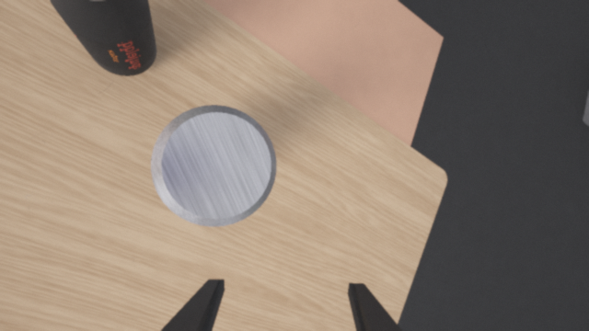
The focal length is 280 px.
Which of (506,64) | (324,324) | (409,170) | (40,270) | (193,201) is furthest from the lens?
(506,64)

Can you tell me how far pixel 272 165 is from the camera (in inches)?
5.03

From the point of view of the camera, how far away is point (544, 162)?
5.033 feet

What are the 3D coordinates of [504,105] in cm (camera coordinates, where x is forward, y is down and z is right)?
(140.8, -30.5, 106.3)

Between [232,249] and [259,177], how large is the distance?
0.151 meters

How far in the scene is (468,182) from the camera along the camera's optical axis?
51.07 inches

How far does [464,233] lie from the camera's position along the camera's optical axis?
1.280m

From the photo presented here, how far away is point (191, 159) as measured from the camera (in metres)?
0.113

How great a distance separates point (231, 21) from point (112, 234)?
207 millimetres

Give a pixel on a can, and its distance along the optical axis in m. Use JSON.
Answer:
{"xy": [213, 165], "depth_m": 0.117}

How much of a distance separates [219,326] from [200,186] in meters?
0.190

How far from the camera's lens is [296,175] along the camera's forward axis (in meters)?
0.277

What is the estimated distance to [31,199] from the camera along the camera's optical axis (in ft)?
0.648

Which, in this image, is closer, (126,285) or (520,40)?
(126,285)

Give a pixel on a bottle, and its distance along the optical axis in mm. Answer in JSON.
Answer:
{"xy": [112, 32], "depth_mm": 155}

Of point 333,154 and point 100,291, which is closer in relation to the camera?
point 100,291

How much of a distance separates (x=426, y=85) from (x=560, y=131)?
185.0 centimetres

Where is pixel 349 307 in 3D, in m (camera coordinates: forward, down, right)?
(0.298, 0.152, 0.059)

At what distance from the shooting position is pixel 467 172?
4.251ft
